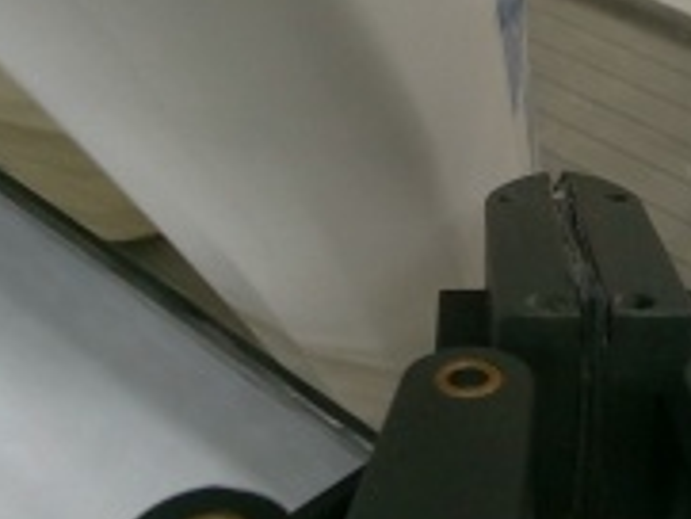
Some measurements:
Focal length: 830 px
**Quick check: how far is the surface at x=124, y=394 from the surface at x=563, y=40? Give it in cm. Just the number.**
14.8

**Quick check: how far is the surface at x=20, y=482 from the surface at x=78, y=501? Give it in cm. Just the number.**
1.6

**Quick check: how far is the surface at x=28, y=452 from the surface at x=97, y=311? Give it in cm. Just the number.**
3.6

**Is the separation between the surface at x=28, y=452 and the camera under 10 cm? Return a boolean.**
False

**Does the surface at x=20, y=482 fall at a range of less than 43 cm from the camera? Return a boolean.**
True

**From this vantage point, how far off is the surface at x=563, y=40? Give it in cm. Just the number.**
22.5

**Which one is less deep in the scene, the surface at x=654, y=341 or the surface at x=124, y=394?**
surface at x=654, y=341

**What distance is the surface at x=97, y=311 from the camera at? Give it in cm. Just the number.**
22.7

